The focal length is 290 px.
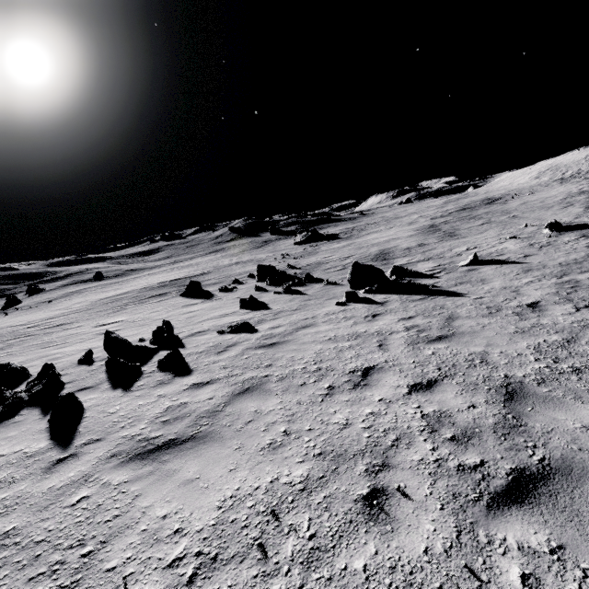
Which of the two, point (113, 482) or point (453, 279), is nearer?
point (113, 482)

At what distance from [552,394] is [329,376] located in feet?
10.5

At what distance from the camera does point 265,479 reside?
10.4 feet

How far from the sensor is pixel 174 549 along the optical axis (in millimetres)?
2510

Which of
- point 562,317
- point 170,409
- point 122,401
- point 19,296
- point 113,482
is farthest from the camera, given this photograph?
point 19,296

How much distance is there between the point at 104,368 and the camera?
8.02 meters

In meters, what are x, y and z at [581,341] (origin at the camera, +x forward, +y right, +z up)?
(5.51, 5.36, -0.89)

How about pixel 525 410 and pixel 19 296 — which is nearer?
pixel 525 410

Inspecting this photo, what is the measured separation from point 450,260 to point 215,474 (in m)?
17.3

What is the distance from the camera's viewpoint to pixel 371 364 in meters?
5.72

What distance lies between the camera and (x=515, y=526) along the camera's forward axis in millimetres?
2350

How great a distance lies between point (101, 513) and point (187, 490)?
84 centimetres

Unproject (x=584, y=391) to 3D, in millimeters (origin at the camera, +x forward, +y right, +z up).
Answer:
(4008, 3951, -1321)

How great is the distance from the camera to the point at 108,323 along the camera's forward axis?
16.9 meters

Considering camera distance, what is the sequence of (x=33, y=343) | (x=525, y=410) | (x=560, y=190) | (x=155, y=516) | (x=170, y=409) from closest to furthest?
(x=155, y=516) → (x=525, y=410) → (x=170, y=409) → (x=33, y=343) → (x=560, y=190)

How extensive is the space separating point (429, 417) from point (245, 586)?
2784mm

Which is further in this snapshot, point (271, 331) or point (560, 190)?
point (560, 190)

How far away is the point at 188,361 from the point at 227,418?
11.3 feet

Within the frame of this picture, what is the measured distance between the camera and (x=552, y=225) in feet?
62.6

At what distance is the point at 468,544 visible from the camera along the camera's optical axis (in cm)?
226

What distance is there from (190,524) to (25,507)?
80.9 inches

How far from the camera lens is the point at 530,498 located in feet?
8.47

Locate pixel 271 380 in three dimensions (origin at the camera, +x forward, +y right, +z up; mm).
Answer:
(5641, -432, -1648)
